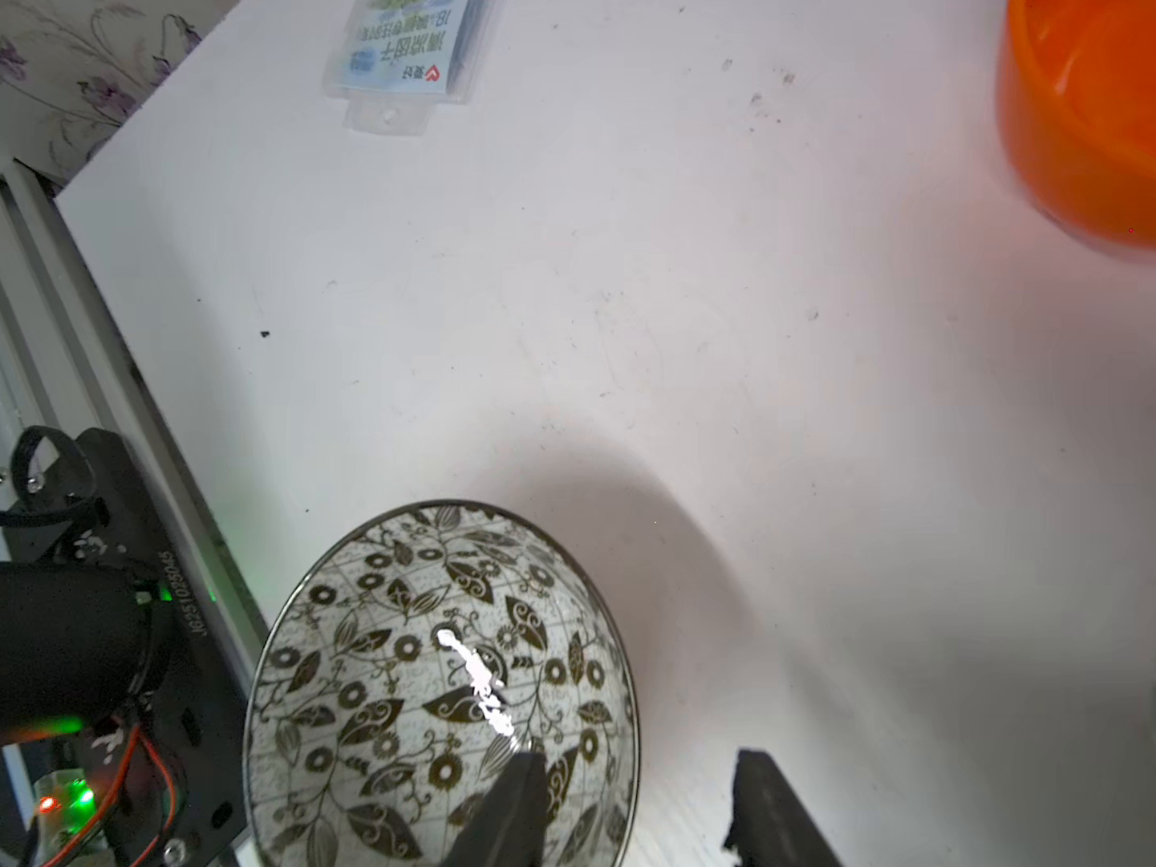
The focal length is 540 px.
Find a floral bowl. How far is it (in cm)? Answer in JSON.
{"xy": [444, 654], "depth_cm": 18.7}
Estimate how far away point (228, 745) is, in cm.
20.8
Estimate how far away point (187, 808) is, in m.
0.205
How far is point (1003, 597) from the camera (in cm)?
16.2
